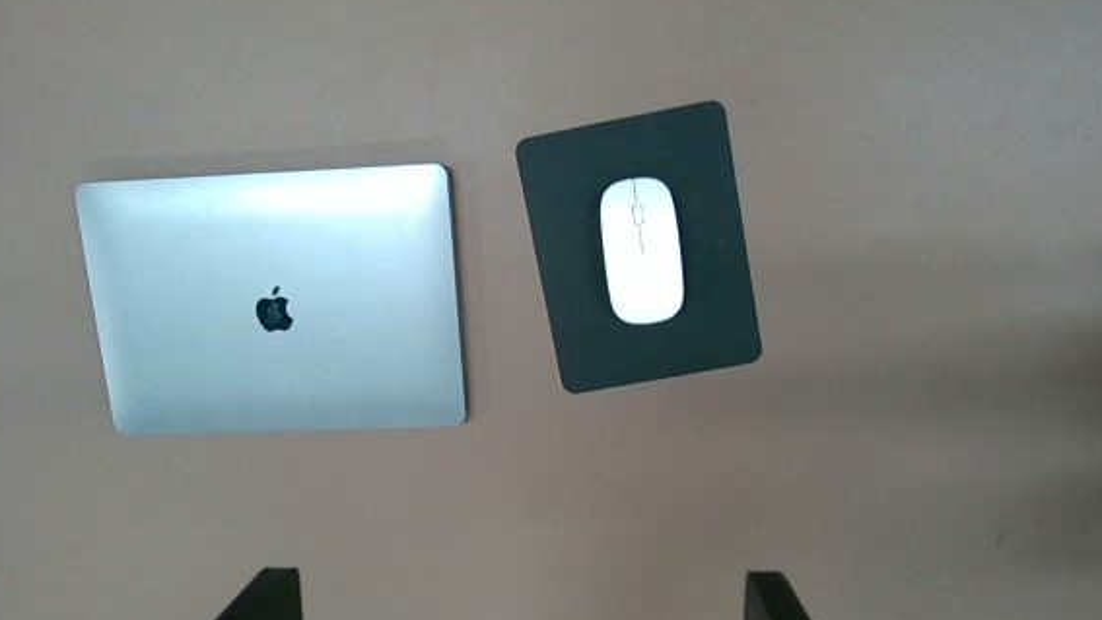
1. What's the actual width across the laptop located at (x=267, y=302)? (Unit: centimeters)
21.1 centimetres
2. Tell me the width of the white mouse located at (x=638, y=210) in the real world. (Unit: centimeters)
5.8 centimetres
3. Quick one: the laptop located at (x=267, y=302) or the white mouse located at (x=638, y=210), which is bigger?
the laptop
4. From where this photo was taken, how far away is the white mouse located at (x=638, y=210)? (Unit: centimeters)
56.8 centimetres
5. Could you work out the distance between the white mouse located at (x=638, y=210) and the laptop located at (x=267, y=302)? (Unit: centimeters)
30.8 centimetres
